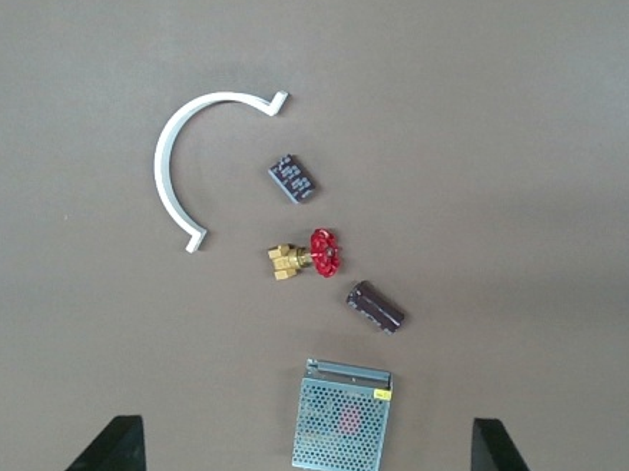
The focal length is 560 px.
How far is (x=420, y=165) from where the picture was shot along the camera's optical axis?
590 millimetres

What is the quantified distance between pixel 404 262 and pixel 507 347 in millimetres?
152

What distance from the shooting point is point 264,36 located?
586 millimetres

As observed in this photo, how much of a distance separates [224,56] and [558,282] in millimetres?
435

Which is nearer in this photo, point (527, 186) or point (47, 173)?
point (527, 186)

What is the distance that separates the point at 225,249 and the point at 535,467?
0.440 m

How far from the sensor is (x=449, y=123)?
22.79 inches

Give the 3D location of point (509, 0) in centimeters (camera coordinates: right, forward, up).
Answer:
(19.7, 55.1, 23.8)

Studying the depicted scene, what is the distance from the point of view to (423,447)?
64.6 cm

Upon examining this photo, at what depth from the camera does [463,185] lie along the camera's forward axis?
588mm

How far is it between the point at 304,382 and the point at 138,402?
21.8cm

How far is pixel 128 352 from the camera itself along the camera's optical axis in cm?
66.8

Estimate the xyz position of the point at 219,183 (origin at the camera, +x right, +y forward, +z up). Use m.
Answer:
(-0.103, 0.619, 0.057)

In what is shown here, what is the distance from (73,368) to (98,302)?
9.2 centimetres

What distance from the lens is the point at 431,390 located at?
24.89 inches

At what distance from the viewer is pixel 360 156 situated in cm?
59.6

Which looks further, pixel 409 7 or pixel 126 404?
pixel 126 404

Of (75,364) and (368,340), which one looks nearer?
(368,340)

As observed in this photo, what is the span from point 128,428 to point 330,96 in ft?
1.609

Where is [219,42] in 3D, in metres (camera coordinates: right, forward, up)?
(-0.099, 0.592, 0.204)

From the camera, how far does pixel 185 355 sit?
0.661 meters
